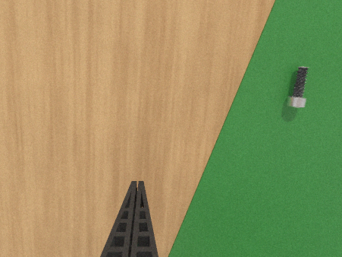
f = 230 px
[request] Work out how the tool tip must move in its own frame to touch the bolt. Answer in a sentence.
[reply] 92 mm to the right, 58 mm up and 10 mm forward to get there.
